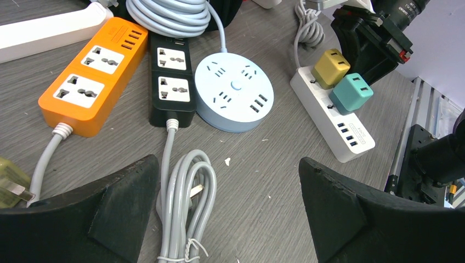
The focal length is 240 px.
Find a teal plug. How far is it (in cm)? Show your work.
Position in the image: (351, 93)
Edge pixels: (340, 81), (360, 106)
Size in pixels = √((360 − 340)² + (106 − 81)²) = 32 px
True size ≈ 4.4 cm
Distance = focal length × true size / size in pixels = 240 × 4.4 / 32 = 33.0 cm
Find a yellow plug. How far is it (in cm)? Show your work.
Position in the image: (332, 68)
Edge pixels: (320, 58), (341, 79)
Size in pixels = √((341 − 320)² + (79 − 58)²) = 30 px
True size ≈ 4.3 cm
Distance = focal length × true size / size in pixels = 240 × 4.3 / 30 = 34.4 cm
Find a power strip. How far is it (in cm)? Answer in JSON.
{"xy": [349, 139], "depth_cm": 32.4}
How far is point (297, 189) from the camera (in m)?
0.289
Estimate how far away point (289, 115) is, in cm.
35.4
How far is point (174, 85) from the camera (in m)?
0.270
